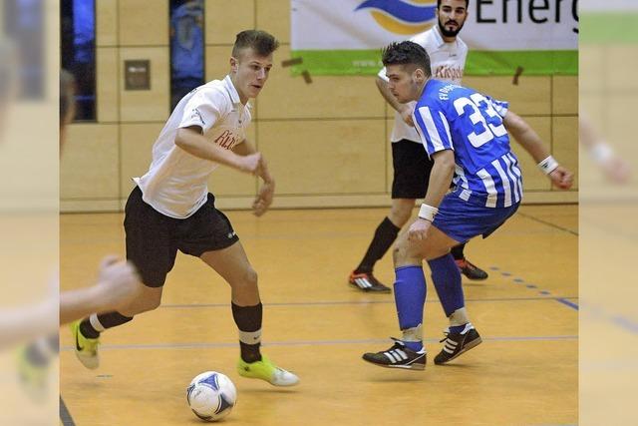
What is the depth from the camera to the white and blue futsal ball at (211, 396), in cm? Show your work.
Edges: (186, 396), (237, 396)
Physical span across the line of sight ~ 18.7 cm
Apparent span = 237 - 186 = 51 px
Focal length ~ 2170 px
Depth = focal length * physical span / apparent span = 2170 * 18.7 / 51 = 795.7 cm
